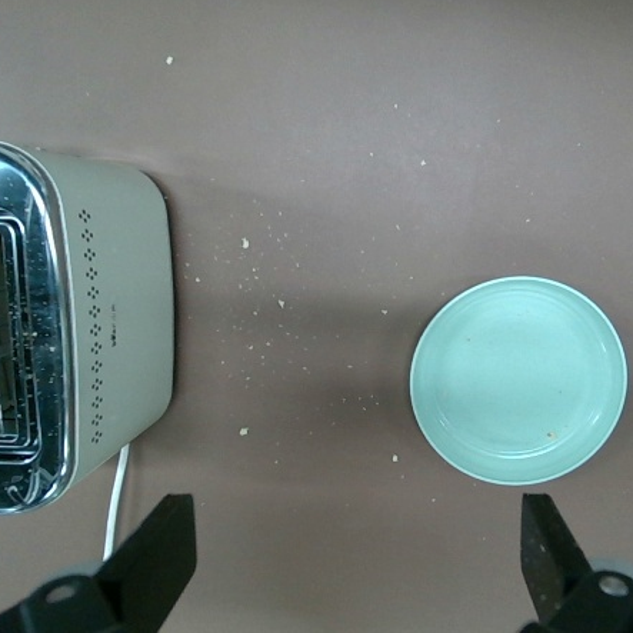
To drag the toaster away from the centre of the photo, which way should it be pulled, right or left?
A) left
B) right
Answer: A
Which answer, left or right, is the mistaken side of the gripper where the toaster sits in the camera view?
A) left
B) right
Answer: B
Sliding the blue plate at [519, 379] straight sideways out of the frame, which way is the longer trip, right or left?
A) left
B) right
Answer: A
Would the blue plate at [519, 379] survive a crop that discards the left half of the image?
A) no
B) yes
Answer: B
